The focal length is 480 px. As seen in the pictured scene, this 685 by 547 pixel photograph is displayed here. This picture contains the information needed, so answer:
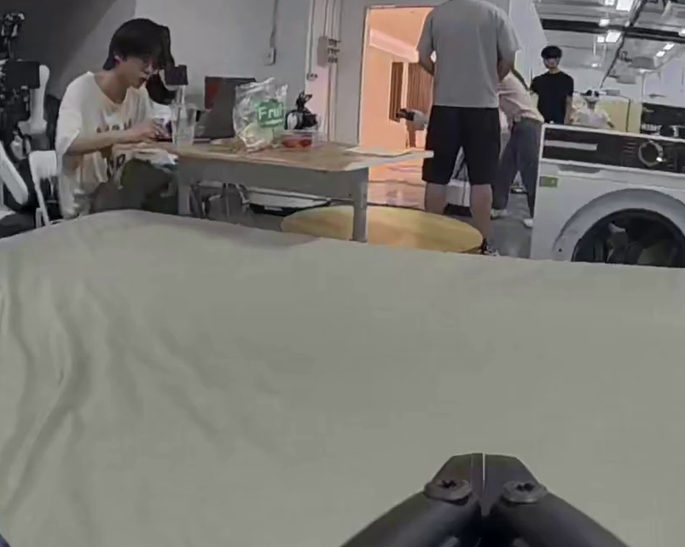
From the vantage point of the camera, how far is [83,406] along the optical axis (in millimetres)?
435

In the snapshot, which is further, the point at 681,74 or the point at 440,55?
the point at 681,74

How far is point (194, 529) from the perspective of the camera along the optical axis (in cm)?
30.0

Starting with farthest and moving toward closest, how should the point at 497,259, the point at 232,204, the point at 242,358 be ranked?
the point at 232,204
the point at 497,259
the point at 242,358

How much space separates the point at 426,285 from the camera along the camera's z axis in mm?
793

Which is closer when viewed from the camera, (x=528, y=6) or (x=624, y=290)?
(x=624, y=290)

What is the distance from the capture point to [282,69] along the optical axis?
5.919 meters

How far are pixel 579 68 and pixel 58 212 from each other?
23.560 feet

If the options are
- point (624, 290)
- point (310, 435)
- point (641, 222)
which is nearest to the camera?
point (310, 435)

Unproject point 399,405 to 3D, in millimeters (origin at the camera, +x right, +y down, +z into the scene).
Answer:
(50, 124, 445)

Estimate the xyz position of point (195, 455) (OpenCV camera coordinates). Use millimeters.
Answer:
(-126, 146, 378)

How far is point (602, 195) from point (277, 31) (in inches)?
225.77

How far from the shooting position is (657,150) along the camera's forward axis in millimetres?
1003

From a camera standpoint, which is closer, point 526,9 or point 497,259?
point 497,259

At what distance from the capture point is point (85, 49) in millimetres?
4625

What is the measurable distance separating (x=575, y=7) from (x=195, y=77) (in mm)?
5878

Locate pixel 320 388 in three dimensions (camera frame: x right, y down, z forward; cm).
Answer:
(-2.5, 11.4, 48.2)

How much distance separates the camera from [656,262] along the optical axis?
1.122 m

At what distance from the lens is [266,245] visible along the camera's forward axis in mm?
1029

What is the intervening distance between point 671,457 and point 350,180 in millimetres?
1095

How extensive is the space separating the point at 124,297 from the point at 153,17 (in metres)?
4.947

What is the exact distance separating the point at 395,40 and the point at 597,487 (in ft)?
22.824

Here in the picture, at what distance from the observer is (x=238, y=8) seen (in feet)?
17.878
